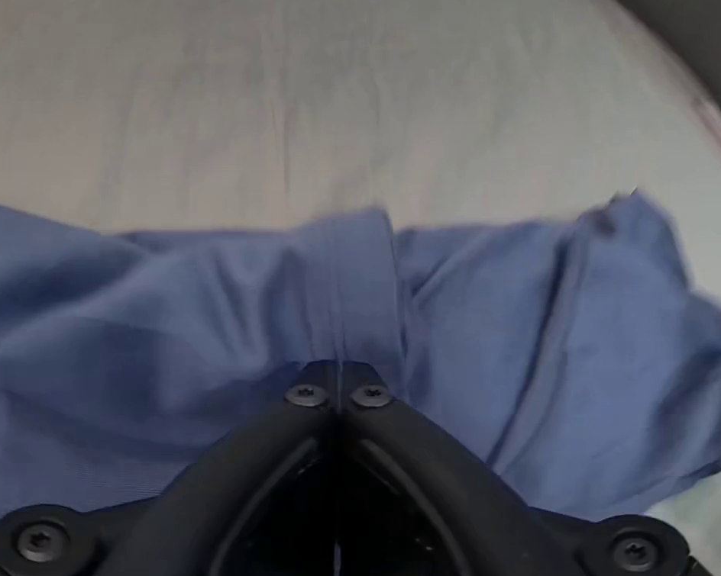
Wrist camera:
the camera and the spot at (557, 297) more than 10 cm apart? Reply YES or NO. YES
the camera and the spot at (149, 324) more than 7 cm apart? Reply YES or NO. YES
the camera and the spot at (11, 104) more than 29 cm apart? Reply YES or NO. NO
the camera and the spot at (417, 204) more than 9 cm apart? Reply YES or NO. YES
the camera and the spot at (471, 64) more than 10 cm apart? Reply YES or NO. YES
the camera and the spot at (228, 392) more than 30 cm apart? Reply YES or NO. NO
